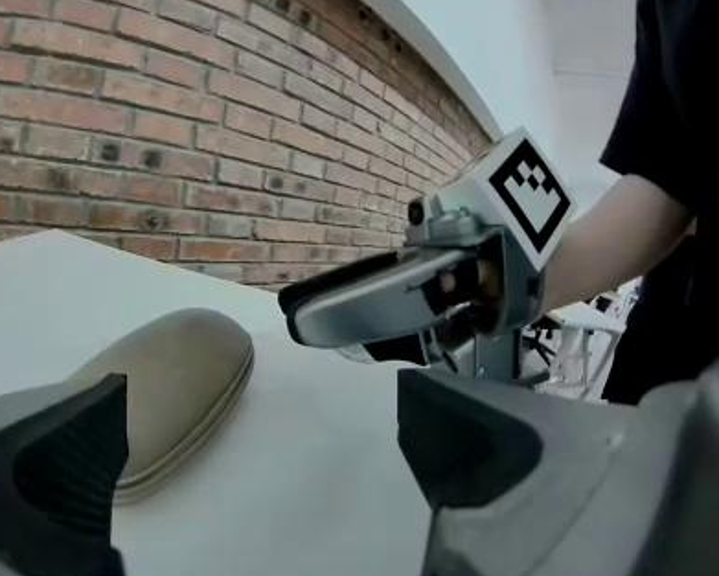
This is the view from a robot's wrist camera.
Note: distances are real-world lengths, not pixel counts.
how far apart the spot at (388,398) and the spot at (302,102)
636 mm.
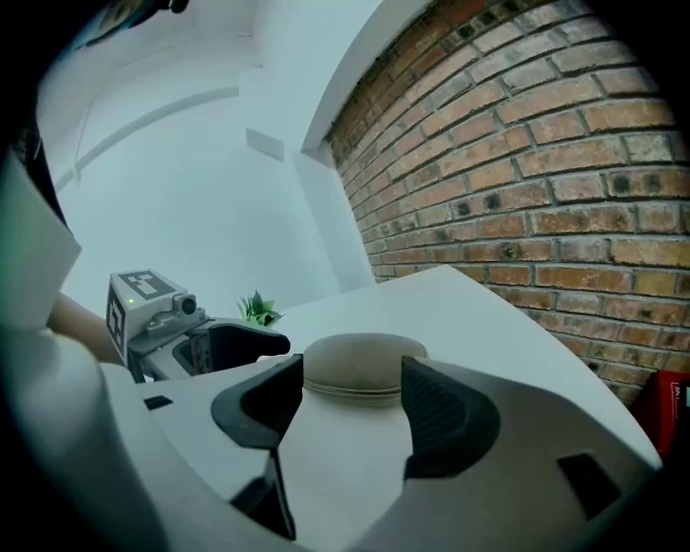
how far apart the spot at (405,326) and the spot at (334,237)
599 mm.
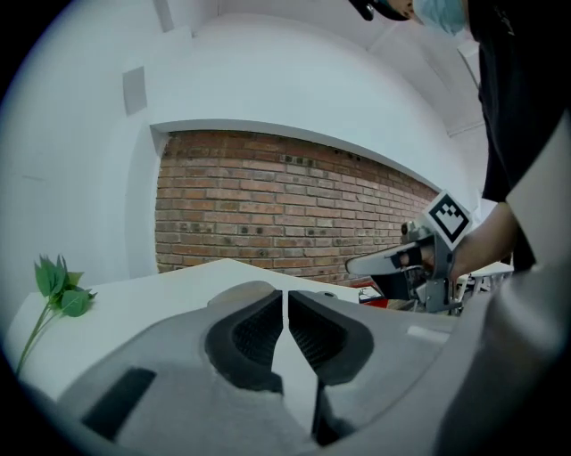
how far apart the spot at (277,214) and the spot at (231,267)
356 mm.
